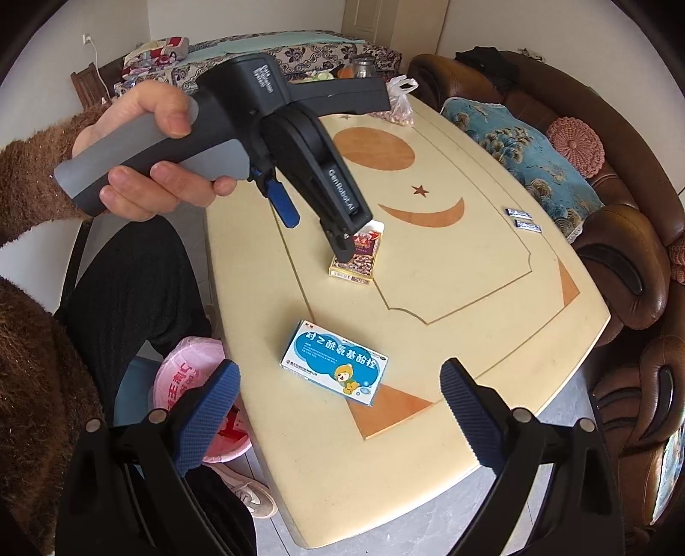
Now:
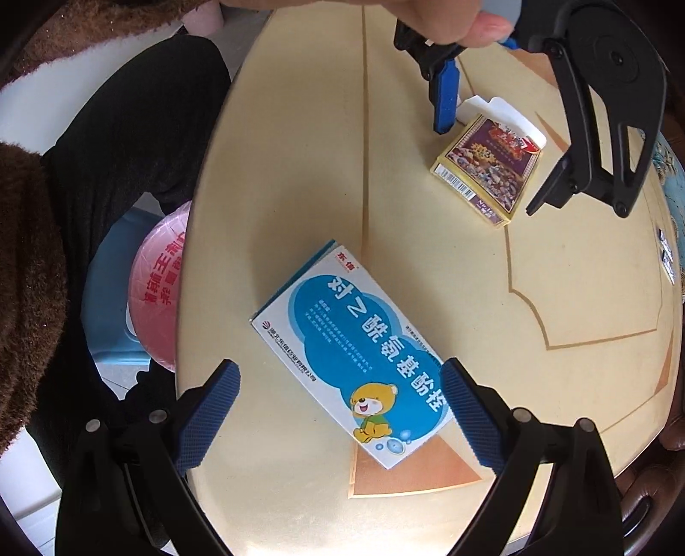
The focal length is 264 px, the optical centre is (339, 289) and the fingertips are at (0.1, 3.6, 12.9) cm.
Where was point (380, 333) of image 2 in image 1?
[333, 346]
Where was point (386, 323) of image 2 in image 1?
[334, 341]
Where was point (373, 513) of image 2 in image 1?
[382, 445]
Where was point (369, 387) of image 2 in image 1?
[339, 368]
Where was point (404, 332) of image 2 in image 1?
[343, 342]
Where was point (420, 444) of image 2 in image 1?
[376, 386]
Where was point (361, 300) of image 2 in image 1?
[321, 336]
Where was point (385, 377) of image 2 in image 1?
[344, 362]
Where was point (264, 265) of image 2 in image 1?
[274, 341]
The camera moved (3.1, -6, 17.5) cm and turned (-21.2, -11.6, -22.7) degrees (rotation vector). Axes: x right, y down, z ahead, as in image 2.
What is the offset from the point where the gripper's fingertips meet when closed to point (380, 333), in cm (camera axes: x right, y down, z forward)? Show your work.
Match in image 1: (333, 346)
Lens distortion: small
Corrected for the turn = (333, 346) rotated by (21.2, 11.6, 22.7) degrees = (384, 253)
Parallax in y = 253 - 333 = -80 px
Pixels from centre = 253 - 289 = -36 px
Depth = (focal length × move down - pixels from centre × move ahead) / parallax = (264 × (-6) - (-36) × 17.5) / (-80) = (-1584 - (-630)) / (-80) = -954 / (-80) = 11.9 cm
Right of the camera = (x - centre x) × depth / focal length = (380 - 339) × 11.9 / 264 = 1.8 cm
Down from the camera = (y - centre y) × depth / focal length = (333 - 289) × 11.9 / 264 = 2.0 cm
Offset = (right, down, depth) - fingertips = (1.8, 2.0, 11.9) - (0.1, 3.6, 12.9) = (1.7, -1.6, -1.0) cm
Between the fingers? no
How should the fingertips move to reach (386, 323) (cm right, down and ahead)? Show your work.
Match in image 1: (334, 341)
Lens distortion: small
Corrected for the turn = (334, 341) rotated by (21.2, 11.6, 22.7) degrees = (387, 249)
Parallax in y = 249 - 323 = -74 px
Pixels from centre = 249 - 289 = -40 px
Depth = (focal length × move down - pixels from centre × move ahead) / parallax = (264 × (-6) - (-40) × 17.5) / (-74) = (-1584 - (-700)) / (-74) = -884 / (-74) = 11.9 cm
Right of the camera = (x - centre x) × depth / focal length = (386 - 339) × 11.9 / 264 = 2.1 cm
Down from the camera = (y - centre y) × depth / focal length = (323 - 289) × 11.9 / 264 = 1.5 cm
Offset = (right, down, depth) - fingertips = (2.1, 1.5, 11.9) - (0.1, 3.6, 12.9) = (2.0, -2.1, -1.0) cm
Between the fingers? no
